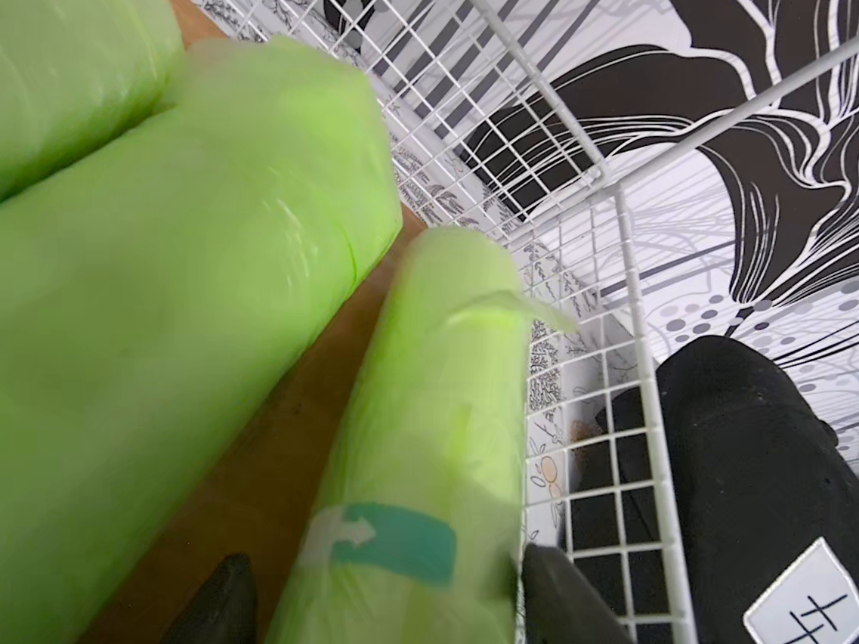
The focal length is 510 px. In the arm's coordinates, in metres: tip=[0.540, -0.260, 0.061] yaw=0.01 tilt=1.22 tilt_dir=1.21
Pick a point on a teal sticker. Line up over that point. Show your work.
Teal sticker: pixel (395, 544)
Going straight down, the gripper lands at: (386, 570)
Gap right in the picture ≈ -0.012 m
Gap up in the picture ≈ 0.002 m
Picture right, in the arm's axes = (cos(yaw), sin(yaw)) = (cos(0.01), sin(0.01)) = (1.000, 0.010)
Picture up, in the arm's axes = (-sin(yaw), cos(yaw)) = (-0.010, 1.000)
Move = gap right × picture right + gap up × picture up = -0.012 × (1.000, 0.010) + 0.002 × (-0.010, 1.000) = (-0.012, 0.002) m
New position = tip + move = (0.540, -0.260) + (-0.012, 0.002) = (0.528, -0.258) m
Distance to move = √((-0.012)² + 0.002²) = 0.012 m
Lined up before the move (within 0.02 m)? 0.012 < 0.02, so yes
